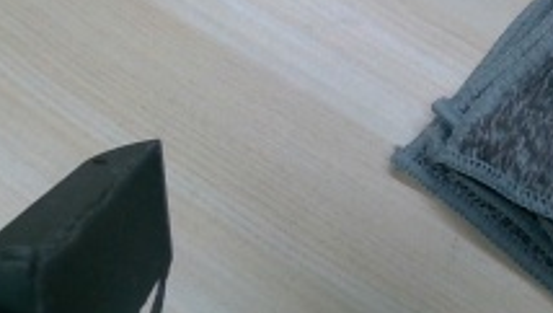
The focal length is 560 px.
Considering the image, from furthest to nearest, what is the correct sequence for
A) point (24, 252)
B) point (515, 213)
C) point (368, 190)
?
point (368, 190) → point (515, 213) → point (24, 252)

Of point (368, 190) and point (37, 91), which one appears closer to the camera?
point (368, 190)

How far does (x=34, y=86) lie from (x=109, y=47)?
29 mm

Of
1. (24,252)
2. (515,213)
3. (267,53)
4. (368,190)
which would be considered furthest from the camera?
(267,53)

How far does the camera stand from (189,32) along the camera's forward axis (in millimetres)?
211

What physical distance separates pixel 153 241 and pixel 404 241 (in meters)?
0.099

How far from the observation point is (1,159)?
20.1 centimetres

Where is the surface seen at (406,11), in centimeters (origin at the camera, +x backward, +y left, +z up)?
(-20.2, -4.9, 5.4)

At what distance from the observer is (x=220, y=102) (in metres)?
0.198

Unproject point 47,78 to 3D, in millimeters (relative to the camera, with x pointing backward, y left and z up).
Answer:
(-211, 80, 28)

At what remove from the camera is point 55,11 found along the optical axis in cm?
22.1

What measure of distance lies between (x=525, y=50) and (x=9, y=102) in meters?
0.177

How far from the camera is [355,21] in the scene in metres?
0.203

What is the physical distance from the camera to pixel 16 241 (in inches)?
2.72

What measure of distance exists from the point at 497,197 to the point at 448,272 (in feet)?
0.090

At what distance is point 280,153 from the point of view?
189 millimetres

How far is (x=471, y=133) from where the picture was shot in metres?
0.162

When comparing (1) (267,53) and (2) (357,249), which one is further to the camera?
(1) (267,53)

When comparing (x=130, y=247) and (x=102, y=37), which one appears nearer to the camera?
(x=130, y=247)

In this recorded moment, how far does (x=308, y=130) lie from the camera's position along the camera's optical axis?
0.190m

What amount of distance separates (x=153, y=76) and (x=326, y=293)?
97 millimetres

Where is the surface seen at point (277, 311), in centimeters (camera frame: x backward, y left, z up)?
(-17.1, -0.1, -4.6)

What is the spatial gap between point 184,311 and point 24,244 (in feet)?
0.370
